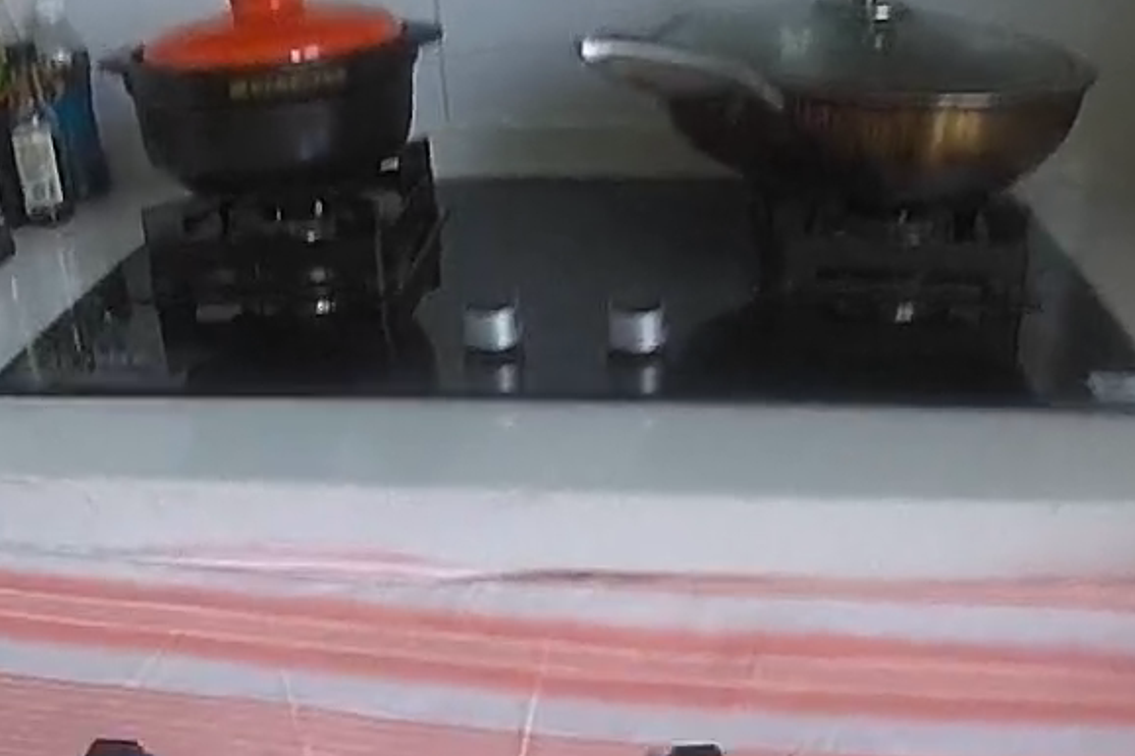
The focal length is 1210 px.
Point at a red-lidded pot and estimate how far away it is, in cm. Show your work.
Position in the image: (273, 95)
Edges: (130, 92), (412, 71)
Size in pixels = sqrt((412 - 130)^2 + (92 - 71)^2) = 283 px
Actual size: about 20.2 cm
Depth = focal length * actual size / size in pixels = 1210 * 20.2 / 283 = 86.4 cm
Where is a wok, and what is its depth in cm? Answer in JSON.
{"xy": [884, 103], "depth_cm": 64.3}
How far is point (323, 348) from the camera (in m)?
0.778
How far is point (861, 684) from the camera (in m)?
0.526
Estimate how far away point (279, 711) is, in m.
0.555
